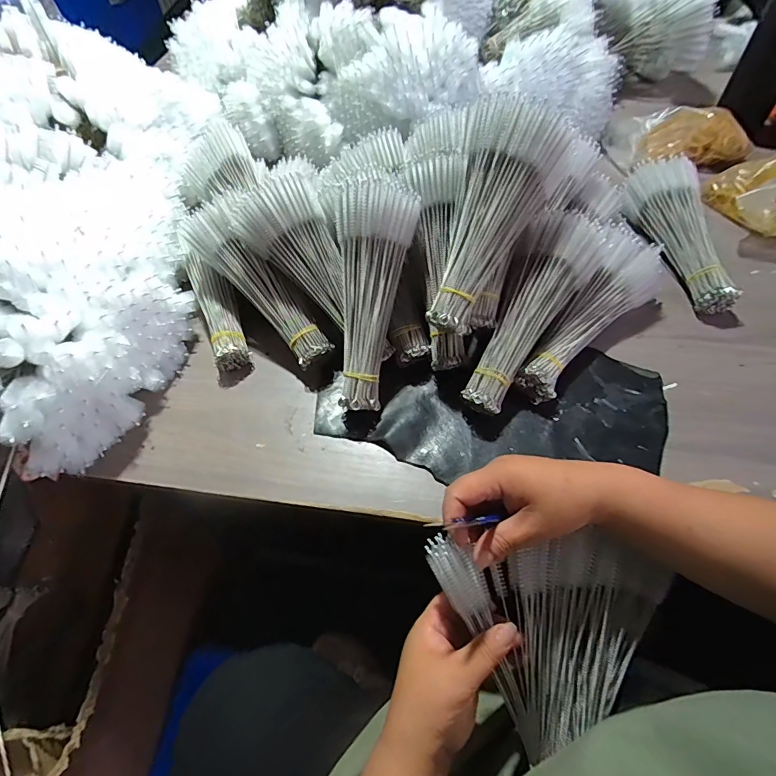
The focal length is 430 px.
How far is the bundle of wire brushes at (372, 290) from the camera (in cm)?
47.4
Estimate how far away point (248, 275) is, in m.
0.501
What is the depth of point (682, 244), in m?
0.535
